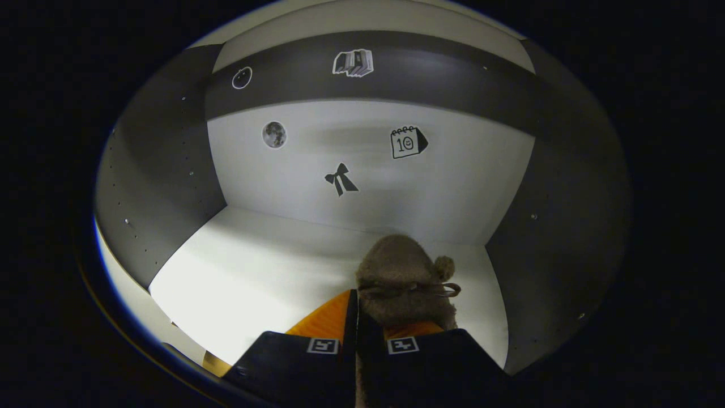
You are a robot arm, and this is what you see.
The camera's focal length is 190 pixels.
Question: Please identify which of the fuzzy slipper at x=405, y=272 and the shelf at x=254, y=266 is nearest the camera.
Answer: The fuzzy slipper is closest.

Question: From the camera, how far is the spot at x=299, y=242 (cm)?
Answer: About 25 cm.

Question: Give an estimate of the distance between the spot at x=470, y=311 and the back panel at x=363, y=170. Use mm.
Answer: That's roughly 239 mm.

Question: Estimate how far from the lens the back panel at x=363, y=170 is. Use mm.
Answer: About 221 mm from the camera.

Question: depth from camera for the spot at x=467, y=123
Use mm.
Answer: Close to 158 mm.

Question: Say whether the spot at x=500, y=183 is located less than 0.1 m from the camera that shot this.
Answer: no

